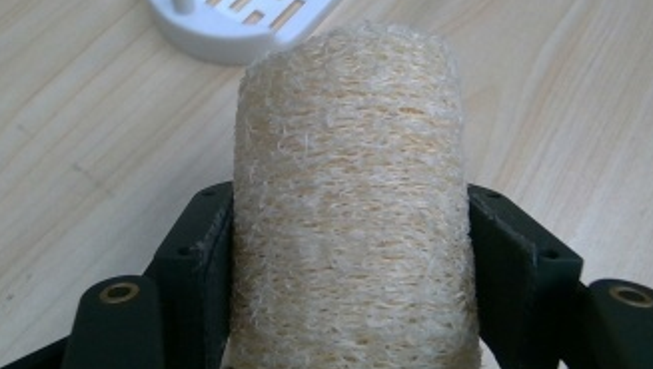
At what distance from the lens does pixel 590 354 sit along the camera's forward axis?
6.6 centimetres

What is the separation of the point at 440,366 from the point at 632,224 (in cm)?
12.6

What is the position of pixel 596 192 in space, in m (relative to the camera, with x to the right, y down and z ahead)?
(0.096, 0.003, 0.158)

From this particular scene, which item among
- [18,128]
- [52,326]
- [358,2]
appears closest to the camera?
[52,326]

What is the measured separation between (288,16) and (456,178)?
120mm

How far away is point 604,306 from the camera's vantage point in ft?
0.210

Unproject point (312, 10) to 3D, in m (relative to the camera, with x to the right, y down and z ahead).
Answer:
(-0.006, -0.069, 0.172)

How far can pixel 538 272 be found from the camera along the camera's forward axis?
0.069 metres

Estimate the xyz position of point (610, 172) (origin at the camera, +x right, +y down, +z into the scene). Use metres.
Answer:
(0.103, -0.004, 0.162)

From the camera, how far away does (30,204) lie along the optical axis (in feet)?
0.442

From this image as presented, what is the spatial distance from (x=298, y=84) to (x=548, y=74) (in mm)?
139

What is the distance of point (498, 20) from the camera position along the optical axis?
0.604ft

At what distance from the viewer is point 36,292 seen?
12.5cm

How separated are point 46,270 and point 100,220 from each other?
0.069ft

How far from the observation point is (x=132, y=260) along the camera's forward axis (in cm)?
13.2

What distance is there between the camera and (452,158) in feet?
0.262

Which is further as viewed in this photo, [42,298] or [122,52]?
[122,52]

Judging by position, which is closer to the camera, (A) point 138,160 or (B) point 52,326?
(B) point 52,326

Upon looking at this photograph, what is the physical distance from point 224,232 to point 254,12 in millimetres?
120

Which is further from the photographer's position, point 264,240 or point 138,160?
point 138,160

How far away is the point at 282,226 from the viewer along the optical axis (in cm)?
7.1

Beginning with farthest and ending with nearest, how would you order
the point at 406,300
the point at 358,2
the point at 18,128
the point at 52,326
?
the point at 358,2 → the point at 18,128 → the point at 52,326 → the point at 406,300

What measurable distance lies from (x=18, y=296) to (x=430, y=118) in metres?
0.128
